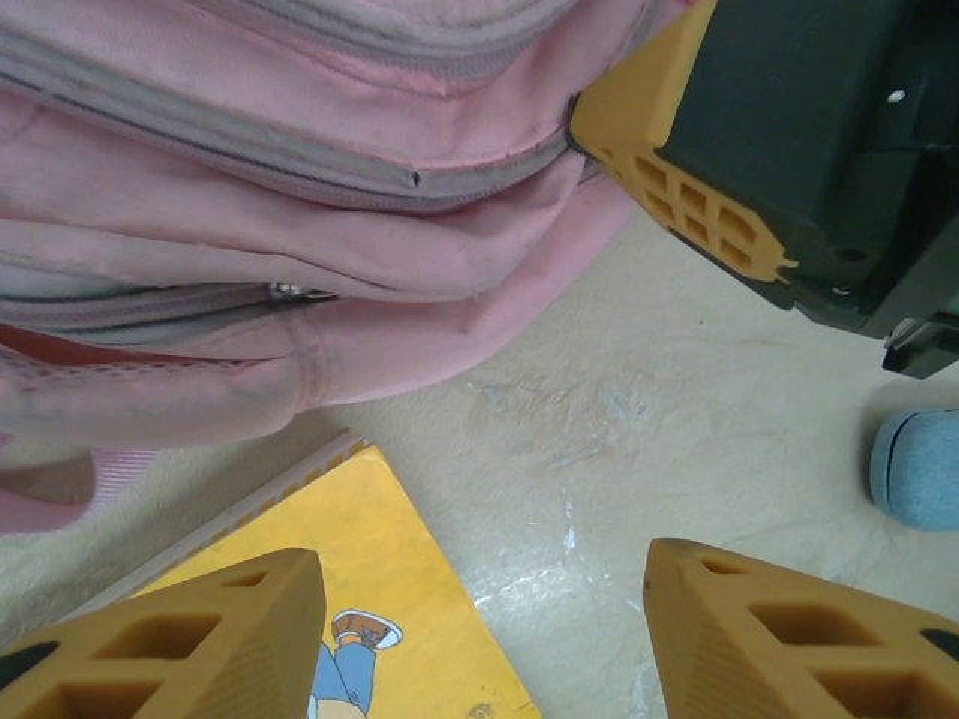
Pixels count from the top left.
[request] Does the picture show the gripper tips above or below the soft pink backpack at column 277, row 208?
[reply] below
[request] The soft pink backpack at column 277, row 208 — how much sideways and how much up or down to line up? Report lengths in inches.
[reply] 1.8 inches to the left, 1.8 inches up
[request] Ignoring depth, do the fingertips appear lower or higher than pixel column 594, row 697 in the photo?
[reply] higher
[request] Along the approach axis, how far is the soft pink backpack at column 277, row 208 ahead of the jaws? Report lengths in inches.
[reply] approx. 2.4 inches
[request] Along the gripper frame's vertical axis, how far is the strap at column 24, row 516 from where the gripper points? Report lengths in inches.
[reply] 1.6 inches down
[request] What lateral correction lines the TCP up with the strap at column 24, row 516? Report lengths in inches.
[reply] 5.1 inches to the left
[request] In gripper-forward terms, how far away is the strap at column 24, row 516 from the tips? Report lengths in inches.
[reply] approx. 2.3 inches
